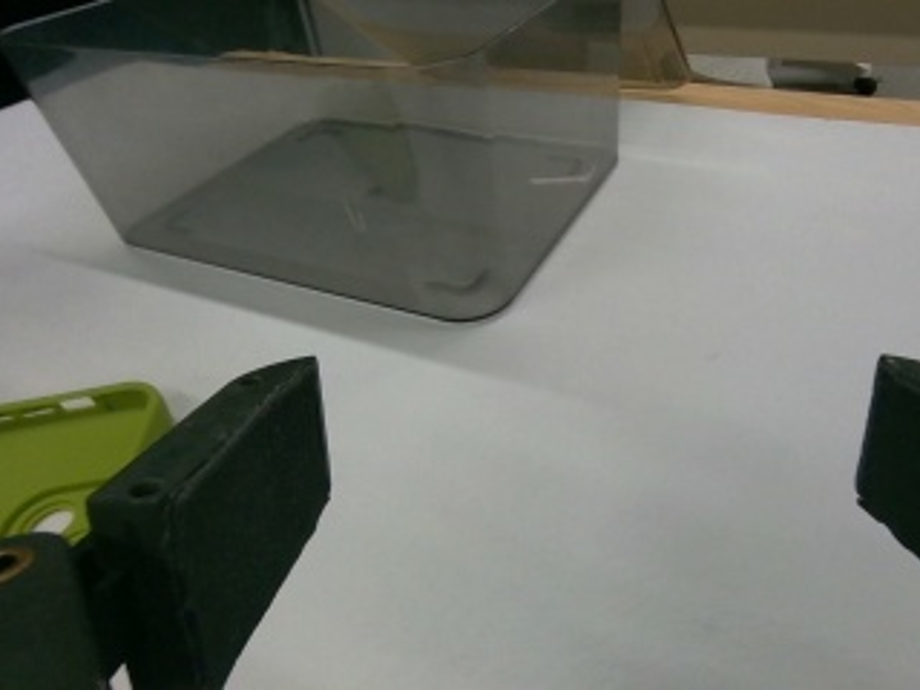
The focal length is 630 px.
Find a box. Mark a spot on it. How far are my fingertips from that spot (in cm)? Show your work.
Where the fingertips would meet: pixel (588, 392), depth ≈ 11.2 cm
Box: pixel (355, 150), depth ≈ 20.8 cm
Ahead = object depth − fingertip depth = 20.8 − 11.2 = 9.6 cm
Right of the fingertips ≈ -7.0 cm
Down from the fingertips ≈ -7.3 cm
Straight-line distance = √(ahead² + right² + down²) = √(9.6² + (-7.0)² + (-7.3)²) = 13.9 cm
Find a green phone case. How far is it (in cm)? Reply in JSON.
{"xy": [27, 452], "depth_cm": 20.7}
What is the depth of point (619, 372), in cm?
22.0
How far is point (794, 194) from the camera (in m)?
0.300
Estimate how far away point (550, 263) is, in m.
0.273
